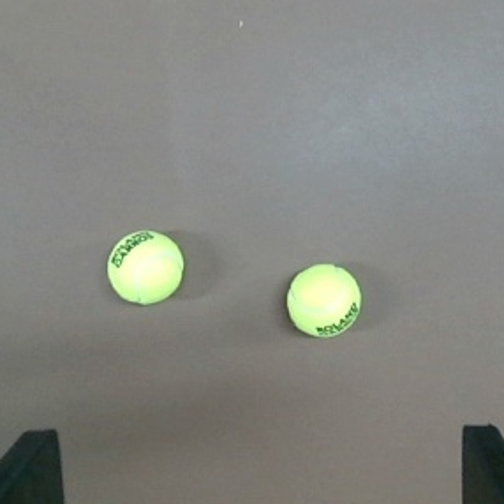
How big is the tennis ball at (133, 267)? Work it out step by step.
Real size ≈ 6.6 cm
Opposite edges: (108, 267), (182, 267)
Apparent size = 182 − 108 = 74 px
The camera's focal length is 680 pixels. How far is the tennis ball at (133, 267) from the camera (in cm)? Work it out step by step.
Distance from the camera = focal length × real size / apparent size = 680 × 6.6 / 74 = 60.6 cm
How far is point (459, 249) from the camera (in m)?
0.67
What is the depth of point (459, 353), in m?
0.67
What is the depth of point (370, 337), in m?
0.67
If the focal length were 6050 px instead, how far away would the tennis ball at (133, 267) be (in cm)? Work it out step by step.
Distance from the camera = focal length × real size / apparent size = 6050 × 6.6 / 74 = 539.6 cm
